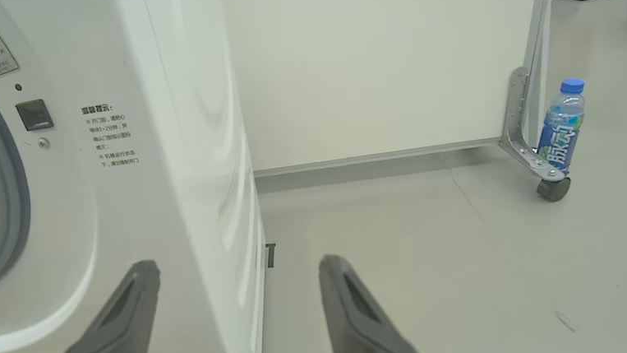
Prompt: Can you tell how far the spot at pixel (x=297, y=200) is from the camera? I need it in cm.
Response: 101.6 cm

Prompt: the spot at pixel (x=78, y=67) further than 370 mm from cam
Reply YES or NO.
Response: NO

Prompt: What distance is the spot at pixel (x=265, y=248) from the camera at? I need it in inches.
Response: 33.9 in

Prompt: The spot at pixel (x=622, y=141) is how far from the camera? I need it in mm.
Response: 1108 mm

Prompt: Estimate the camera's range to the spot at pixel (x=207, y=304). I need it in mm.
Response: 363 mm

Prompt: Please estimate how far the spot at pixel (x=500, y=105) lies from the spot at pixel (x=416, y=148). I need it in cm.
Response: 19.7 cm

